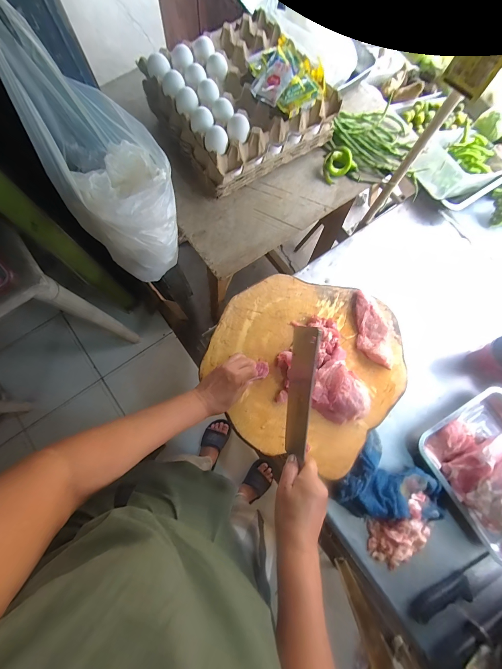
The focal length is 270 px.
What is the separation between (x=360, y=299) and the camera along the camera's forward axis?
0.598 metres

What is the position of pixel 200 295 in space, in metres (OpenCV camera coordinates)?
(-0.270, -0.201, 1.448)

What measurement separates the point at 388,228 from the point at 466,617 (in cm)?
91.9

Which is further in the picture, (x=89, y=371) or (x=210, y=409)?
(x=89, y=371)

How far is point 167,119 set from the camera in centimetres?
58.8

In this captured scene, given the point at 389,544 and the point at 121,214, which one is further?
the point at 389,544

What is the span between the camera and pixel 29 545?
0.712 feet

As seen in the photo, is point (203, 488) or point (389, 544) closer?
point (203, 488)

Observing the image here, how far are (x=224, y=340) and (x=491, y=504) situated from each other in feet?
2.068

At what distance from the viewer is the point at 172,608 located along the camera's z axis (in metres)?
0.183

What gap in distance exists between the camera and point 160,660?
0.157m

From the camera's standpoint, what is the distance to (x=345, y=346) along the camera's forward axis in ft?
1.935

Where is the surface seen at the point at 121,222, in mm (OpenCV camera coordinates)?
(-211, -182, 447)

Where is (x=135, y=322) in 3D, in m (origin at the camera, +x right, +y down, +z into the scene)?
(-0.568, -0.056, 1.334)

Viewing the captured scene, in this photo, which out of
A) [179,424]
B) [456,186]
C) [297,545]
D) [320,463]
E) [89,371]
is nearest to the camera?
[297,545]

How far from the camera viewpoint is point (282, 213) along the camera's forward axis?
1.980 feet

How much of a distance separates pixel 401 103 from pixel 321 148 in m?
0.308

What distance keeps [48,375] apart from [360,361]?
1.302 metres

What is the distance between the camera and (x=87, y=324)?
1.256 meters

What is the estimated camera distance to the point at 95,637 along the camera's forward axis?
0.150 meters

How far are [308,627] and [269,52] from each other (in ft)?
2.898

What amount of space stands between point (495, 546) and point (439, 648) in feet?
0.772

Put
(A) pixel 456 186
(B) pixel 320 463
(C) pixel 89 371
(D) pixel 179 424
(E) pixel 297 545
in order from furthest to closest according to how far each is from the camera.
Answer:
(C) pixel 89 371 → (A) pixel 456 186 → (B) pixel 320 463 → (D) pixel 179 424 → (E) pixel 297 545
